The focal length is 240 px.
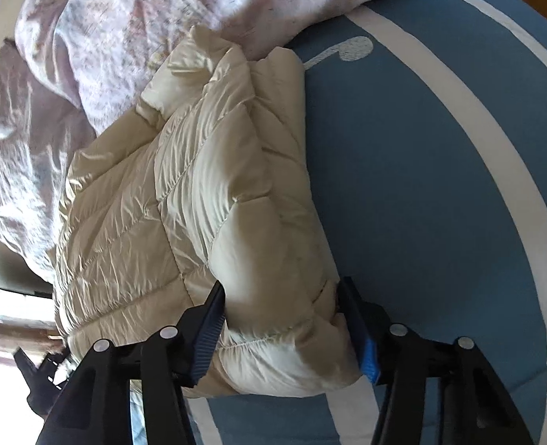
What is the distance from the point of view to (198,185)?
0.115m

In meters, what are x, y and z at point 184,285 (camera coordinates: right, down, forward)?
(-0.055, 0.038, 0.138)

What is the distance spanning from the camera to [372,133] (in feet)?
0.397

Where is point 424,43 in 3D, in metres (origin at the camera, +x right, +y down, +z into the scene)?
(0.102, -0.124, 0.108)

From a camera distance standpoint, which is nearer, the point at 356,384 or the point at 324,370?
the point at 324,370

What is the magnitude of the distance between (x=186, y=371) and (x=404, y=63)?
0.192 m

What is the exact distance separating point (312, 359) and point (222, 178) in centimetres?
8.0

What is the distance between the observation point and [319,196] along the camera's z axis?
13.2cm

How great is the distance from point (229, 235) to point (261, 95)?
80 mm

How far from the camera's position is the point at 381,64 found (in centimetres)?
12.4

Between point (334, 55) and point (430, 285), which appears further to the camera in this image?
point (334, 55)

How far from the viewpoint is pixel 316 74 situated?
0.492ft

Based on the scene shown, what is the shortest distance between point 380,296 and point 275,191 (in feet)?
0.229

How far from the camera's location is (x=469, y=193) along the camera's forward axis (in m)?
0.088

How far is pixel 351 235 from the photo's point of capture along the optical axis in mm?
118

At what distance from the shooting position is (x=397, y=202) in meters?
0.108

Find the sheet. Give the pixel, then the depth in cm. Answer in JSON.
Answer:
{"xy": [421, 187], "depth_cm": 10.3}

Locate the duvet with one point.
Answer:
(99,38)

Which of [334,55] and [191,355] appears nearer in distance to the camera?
[191,355]
